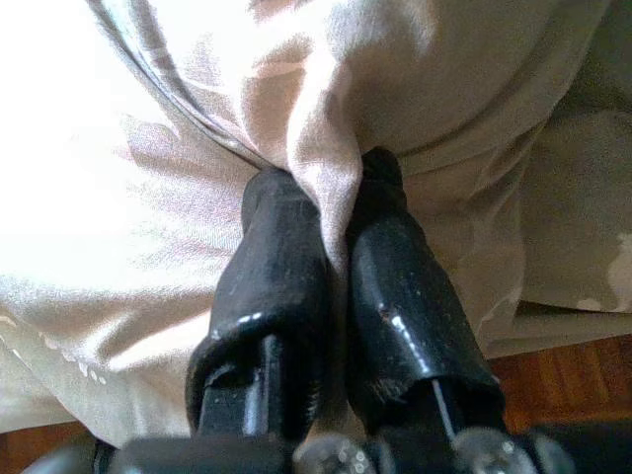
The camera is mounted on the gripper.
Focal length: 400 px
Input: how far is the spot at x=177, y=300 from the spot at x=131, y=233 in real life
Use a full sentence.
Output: The 3D distance between the spot at x=131, y=233 and the spot at x=177, y=300 comes to 2.2 centimeters.
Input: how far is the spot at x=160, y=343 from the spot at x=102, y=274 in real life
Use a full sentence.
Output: The 3D distance between the spot at x=102, y=274 and the spot at x=160, y=343 comes to 2.5 centimeters.
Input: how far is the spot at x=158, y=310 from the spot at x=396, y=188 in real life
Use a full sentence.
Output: The 3D distance between the spot at x=396, y=188 and the spot at x=158, y=310 comes to 7.1 centimeters.
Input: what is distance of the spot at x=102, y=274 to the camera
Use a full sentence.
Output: Measured from the camera, the spot at x=102, y=274 is 10.6 centimeters away.
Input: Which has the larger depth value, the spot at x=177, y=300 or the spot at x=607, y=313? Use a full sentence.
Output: Looking at the spot at x=177, y=300 and the spot at x=607, y=313, the one further back is the spot at x=607, y=313.
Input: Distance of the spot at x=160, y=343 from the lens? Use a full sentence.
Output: Judging by eye, the spot at x=160, y=343 is 10.8 centimeters from the camera.
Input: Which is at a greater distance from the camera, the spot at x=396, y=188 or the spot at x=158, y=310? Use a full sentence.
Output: Of the spot at x=396, y=188 and the spot at x=158, y=310, the more distant from the viewpoint is the spot at x=158, y=310.
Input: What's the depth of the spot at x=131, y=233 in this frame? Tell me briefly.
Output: The camera depth at the spot at x=131, y=233 is 10.5 centimeters.
